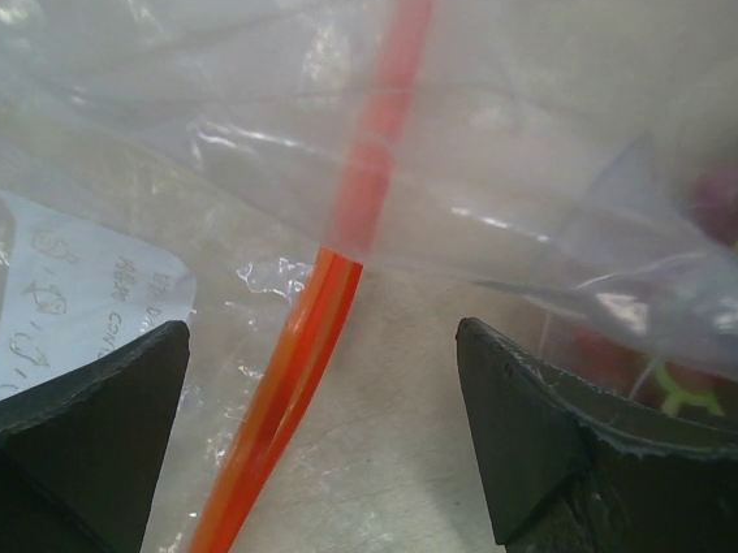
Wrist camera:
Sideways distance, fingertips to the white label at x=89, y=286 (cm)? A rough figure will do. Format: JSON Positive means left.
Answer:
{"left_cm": 7}
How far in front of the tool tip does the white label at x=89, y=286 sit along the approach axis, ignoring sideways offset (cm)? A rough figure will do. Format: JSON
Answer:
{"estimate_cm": 1}
